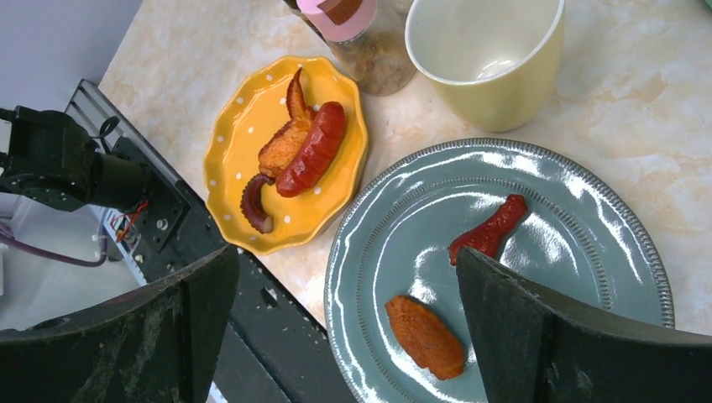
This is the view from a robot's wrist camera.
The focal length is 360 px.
<question>which object is closer to the fingertips, the sausage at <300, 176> or the yellow plate at <253, 117>? just the name please.</question>
<answer>sausage</answer>
<question>If the gripper picked up the yellow plate at <253, 117>, would it bring it closer to the camera or farther from the camera to place it at the grey-blue plate at <579, 248>?</question>
<answer>closer</answer>
<question>For the gripper to distance itself from the grey-blue plate at <579, 248>, does it need to move left or right?</question>
<answer>left</answer>
<question>From the grey-blue plate at <579, 248>, is the yellow plate at <253, 117> down or up in the frame?</question>
<answer>up</answer>
